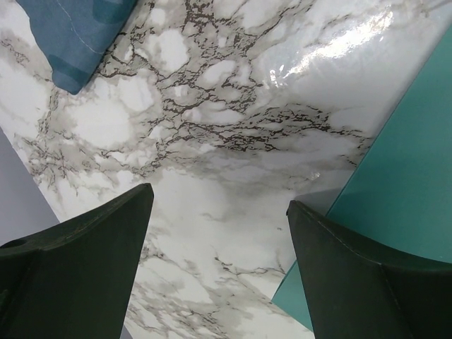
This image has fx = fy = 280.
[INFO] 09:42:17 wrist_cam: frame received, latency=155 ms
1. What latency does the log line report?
The log line reports a latency of 155 ms.
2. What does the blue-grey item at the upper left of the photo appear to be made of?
It appears to be made of fabric.
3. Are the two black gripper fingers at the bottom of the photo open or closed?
Open
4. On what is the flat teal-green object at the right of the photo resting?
On a marble-patterned surface
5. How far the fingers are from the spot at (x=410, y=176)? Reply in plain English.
From the fingertips, the distance to the spot at (x=410, y=176) comes to 0.090 metres.
